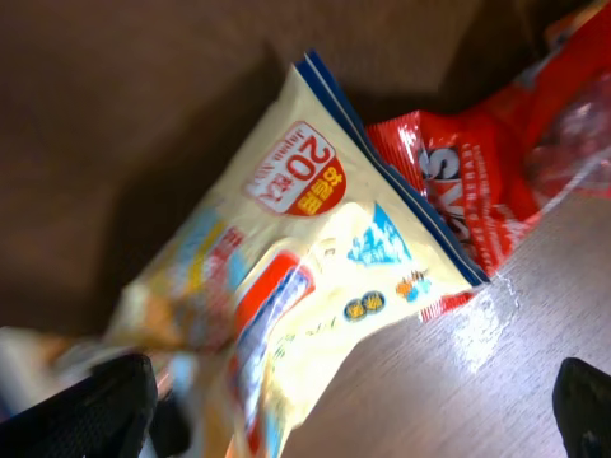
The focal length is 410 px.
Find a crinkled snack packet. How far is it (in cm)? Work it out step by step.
Position in the image: (312, 253)
Edges: (181, 348), (394, 170)
Size in the image = √((394 - 181)² + (348 - 170)²) = 278 px
True size ≈ 11.3 cm
Depth = focal length · true size / size in the image = 410 · 11.3 / 278 = 16.7 cm
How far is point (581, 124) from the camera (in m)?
0.198
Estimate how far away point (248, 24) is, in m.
0.188
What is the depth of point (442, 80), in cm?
22.3
